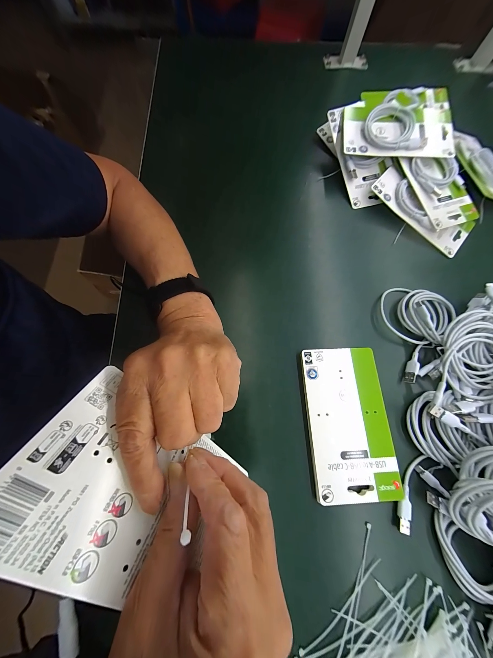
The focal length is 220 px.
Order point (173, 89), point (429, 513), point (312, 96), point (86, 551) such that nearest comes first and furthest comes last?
point (86, 551) → point (429, 513) → point (312, 96) → point (173, 89)

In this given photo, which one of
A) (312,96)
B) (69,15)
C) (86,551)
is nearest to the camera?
(86,551)

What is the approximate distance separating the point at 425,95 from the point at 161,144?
20.98 inches

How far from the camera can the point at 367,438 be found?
268 millimetres

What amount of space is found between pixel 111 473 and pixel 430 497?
0.330 m

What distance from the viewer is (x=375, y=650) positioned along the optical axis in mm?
215

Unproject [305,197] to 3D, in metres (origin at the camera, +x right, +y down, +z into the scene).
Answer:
(0.104, -0.232, 0.381)

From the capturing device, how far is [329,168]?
0.402 m

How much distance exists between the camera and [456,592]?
23.0cm

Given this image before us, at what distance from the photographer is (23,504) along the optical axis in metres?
0.103

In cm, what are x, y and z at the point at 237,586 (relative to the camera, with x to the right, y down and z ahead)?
(-0.4, 11.4, 9.6)

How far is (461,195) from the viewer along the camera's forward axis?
355 millimetres

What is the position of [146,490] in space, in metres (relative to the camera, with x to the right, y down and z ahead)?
(-0.060, 0.097, 0.130)

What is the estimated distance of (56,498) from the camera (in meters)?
0.111

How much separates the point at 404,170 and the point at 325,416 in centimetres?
40.9

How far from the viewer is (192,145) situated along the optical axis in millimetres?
444

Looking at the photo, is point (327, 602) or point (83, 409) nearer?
point (83, 409)

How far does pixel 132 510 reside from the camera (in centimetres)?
13.2

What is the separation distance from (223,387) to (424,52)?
825mm

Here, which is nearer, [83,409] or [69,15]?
[83,409]

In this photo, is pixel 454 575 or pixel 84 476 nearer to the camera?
pixel 84 476

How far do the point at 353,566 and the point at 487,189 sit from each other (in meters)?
0.588

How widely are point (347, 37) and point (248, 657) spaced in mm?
821
